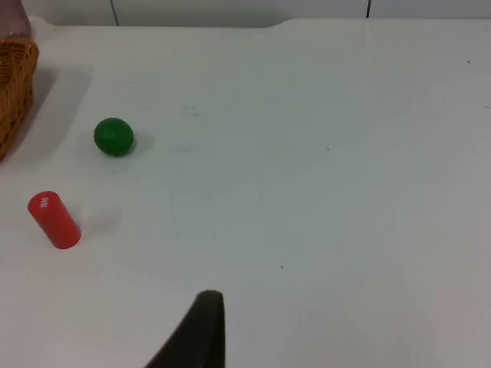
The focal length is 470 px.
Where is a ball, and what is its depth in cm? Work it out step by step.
Pixel: (113, 137)
Edges: (93, 137), (133, 137)
Apparent span = 133 - 93 = 40 px
Actual span ≈ 4.4 cm
Distance from the camera = focal length * actual span / apparent span = 470 * 4.4 / 40 = 51.7 cm
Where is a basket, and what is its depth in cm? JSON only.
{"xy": [15, 85], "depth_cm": 56.0}
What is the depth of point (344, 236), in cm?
46.5
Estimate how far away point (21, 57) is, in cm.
59.7
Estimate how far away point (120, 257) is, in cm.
46.3
